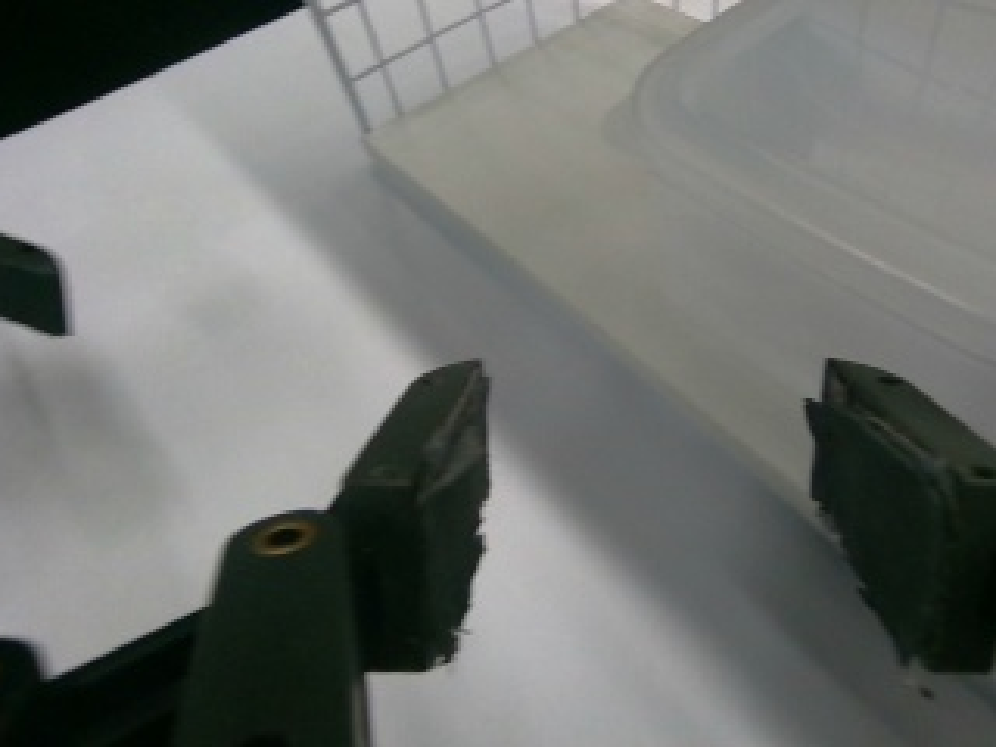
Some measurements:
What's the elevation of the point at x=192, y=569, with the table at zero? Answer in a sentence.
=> Its height is 0.0 centimetres.
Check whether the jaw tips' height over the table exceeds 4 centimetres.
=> yes
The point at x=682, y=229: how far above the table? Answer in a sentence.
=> It's 1.6 centimetres up.
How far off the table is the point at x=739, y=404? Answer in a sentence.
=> Its height is 1.7 centimetres.
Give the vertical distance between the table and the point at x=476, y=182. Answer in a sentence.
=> It's 1.5 centimetres up.
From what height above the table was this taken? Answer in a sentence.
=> The camera is at 16.9 centimetres.
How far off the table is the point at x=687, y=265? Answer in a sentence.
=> It's 1.6 centimetres up.
